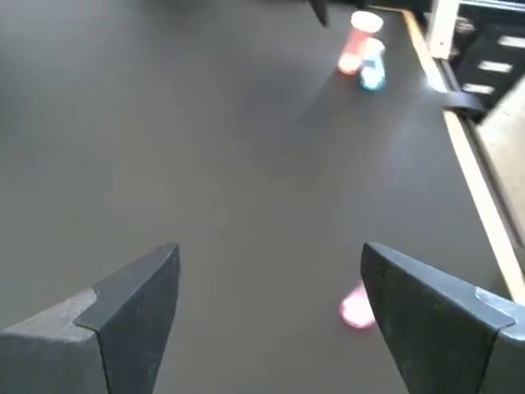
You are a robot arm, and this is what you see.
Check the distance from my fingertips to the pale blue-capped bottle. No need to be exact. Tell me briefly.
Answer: The gap is 354 millimetres.
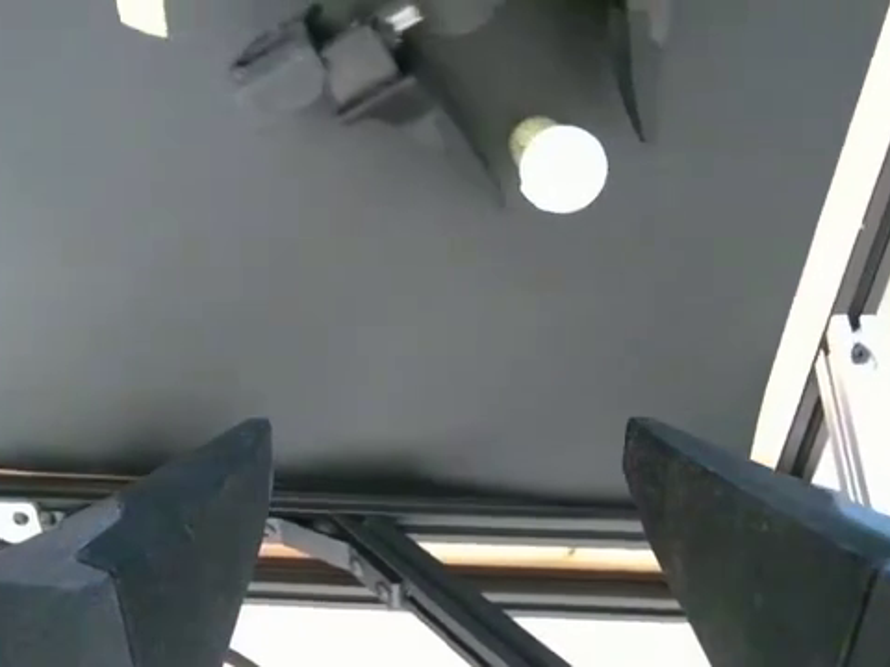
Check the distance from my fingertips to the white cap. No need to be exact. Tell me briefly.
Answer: The gap is 118 millimetres.
